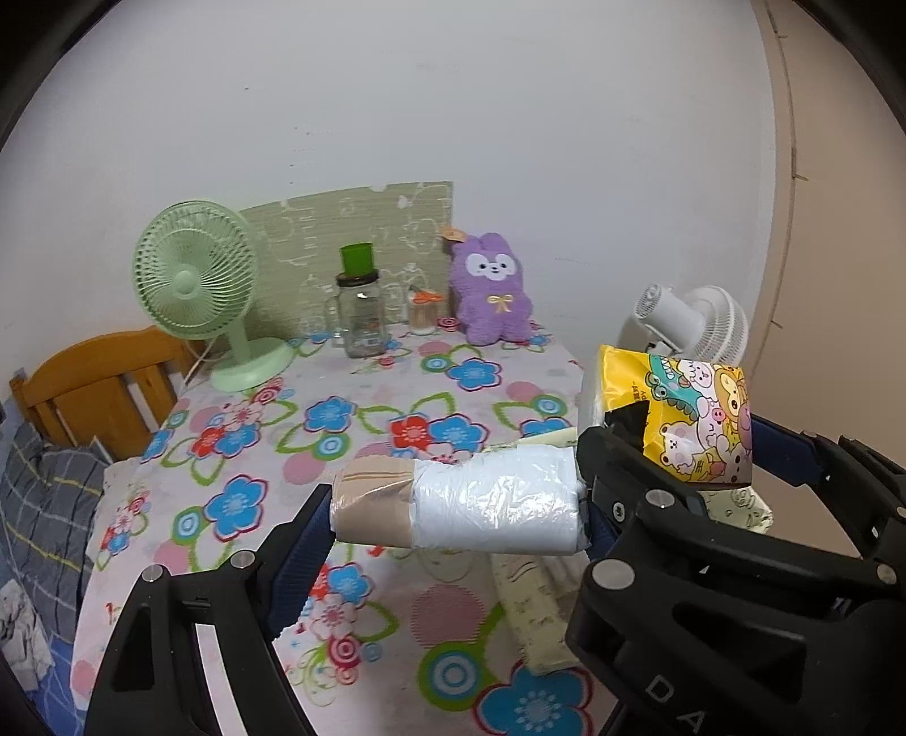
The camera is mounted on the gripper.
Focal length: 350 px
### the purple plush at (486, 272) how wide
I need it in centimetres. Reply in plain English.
Width-wise, the purple plush at (486, 272) comes in at 11.9 cm.

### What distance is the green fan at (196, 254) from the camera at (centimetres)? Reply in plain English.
The green fan at (196, 254) is at a depth of 34.1 cm.

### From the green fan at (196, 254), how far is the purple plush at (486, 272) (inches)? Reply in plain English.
The straight-line distance between the green fan at (196, 254) and the purple plush at (486, 272) is 18.5 in.

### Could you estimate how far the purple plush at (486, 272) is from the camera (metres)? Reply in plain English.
The distance from the camera to the purple plush at (486, 272) is 0.587 m.

